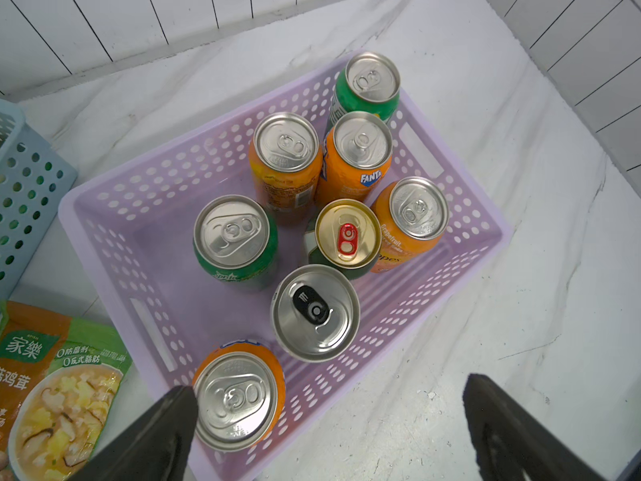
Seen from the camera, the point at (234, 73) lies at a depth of 358mm.
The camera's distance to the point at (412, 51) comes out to 417mm.
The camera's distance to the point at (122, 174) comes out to 228mm.
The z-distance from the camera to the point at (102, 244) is 223mm.
